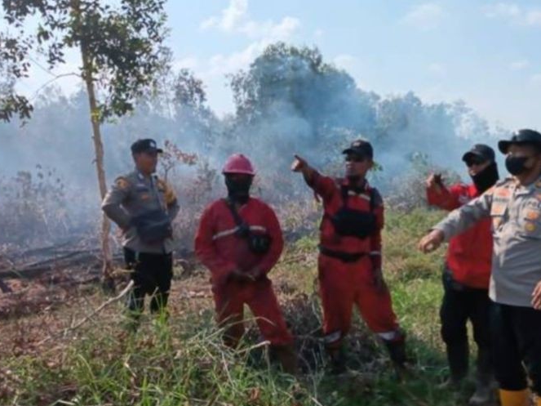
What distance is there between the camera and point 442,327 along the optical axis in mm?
4189

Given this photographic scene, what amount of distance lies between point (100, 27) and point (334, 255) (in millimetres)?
4648

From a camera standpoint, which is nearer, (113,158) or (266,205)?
(266,205)

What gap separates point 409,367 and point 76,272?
23.5 feet

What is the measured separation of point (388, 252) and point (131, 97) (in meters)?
4.88

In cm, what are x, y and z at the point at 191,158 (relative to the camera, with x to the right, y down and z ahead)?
(-178, -99, 1336)

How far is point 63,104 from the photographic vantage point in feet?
115

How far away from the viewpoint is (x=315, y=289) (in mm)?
5822

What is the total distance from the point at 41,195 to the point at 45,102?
47.1 feet

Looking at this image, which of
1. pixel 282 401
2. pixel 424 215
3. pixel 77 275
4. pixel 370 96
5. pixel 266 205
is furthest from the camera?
pixel 370 96

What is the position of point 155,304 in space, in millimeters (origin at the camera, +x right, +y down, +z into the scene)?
(-1014, 892, 5213)

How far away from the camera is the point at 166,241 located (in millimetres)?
5116

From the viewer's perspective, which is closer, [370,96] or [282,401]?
[282,401]

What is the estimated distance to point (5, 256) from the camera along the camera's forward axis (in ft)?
39.7

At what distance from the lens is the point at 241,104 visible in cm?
2388

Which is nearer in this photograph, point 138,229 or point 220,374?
point 220,374

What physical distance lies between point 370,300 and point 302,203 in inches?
499

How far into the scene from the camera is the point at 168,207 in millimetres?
5472

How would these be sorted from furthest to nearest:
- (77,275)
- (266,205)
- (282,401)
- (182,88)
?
(182,88) > (77,275) > (266,205) > (282,401)

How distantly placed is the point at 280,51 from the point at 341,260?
19557 millimetres

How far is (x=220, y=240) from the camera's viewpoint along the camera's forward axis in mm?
4303

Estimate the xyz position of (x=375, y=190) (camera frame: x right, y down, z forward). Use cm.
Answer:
(79, -9, 445)

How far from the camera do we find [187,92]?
22.2 meters
